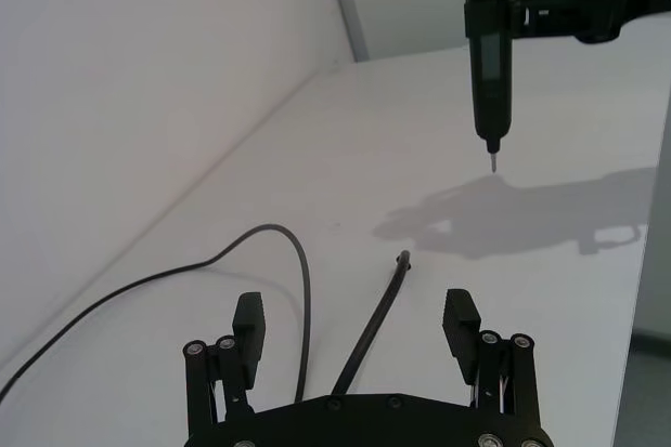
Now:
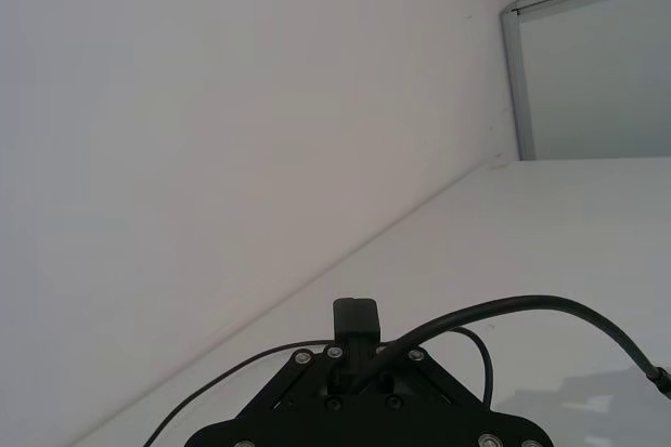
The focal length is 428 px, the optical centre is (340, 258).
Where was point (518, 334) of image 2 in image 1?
[356, 230]
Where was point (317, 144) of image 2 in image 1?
[125, 63]
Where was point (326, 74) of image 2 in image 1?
out of view
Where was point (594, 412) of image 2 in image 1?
[419, 282]
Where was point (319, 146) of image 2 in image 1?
[129, 65]
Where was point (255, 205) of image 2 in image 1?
[62, 139]
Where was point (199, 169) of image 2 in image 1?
out of view
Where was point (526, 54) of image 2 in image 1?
out of view
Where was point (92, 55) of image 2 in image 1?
out of view
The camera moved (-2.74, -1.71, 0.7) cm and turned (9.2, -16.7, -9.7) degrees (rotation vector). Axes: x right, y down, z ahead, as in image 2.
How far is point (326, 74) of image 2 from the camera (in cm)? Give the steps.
In image 1: out of view, so can't triangulate
Depth ≈ 53.2 cm
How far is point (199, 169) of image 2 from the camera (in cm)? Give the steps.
In image 1: out of view, so can't triangulate
Depth ≈ 43.1 cm
